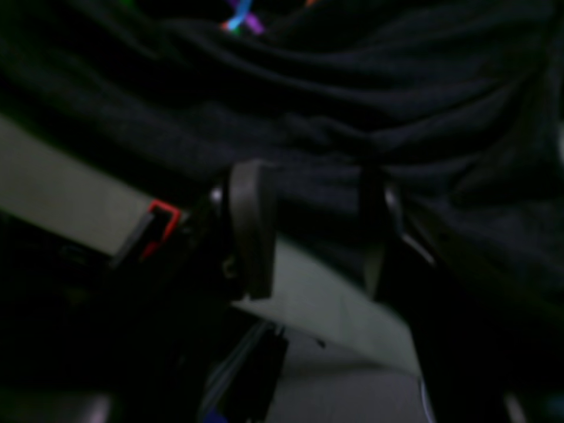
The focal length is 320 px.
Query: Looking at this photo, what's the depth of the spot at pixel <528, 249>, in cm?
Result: Roughly 16.3 cm.
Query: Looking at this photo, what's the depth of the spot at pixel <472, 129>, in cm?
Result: Roughly 17.2 cm.
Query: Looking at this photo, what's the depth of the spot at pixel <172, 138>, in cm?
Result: Roughly 19.8 cm.
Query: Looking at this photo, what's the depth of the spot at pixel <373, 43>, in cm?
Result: Roughly 18.8 cm.
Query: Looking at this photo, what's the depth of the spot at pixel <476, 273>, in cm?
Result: Roughly 6.0 cm.
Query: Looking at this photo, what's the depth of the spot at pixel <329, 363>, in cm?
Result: Roughly 86.0 cm.
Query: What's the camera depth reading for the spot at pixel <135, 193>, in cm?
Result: Somewhere near 20.4 cm.
